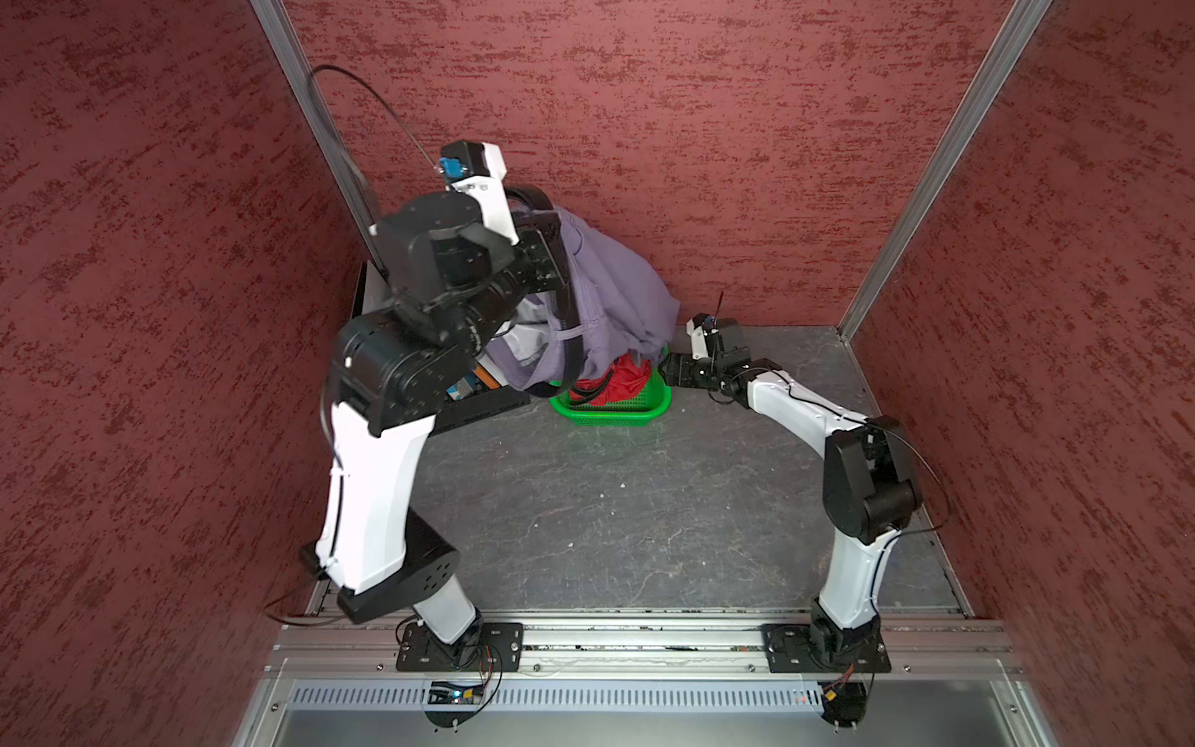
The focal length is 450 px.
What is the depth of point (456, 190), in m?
0.39
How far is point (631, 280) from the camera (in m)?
0.72
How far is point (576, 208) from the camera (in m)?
0.99
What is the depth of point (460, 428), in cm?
102.2
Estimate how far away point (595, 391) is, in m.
1.02
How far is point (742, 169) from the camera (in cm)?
91.8
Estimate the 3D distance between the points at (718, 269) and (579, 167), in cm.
42.5
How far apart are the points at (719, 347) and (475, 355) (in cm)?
48.4
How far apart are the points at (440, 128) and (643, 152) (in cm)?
39.2
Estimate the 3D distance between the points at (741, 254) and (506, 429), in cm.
69.0
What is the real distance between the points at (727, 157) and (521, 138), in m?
0.41
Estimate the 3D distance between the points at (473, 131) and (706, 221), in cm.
51.5
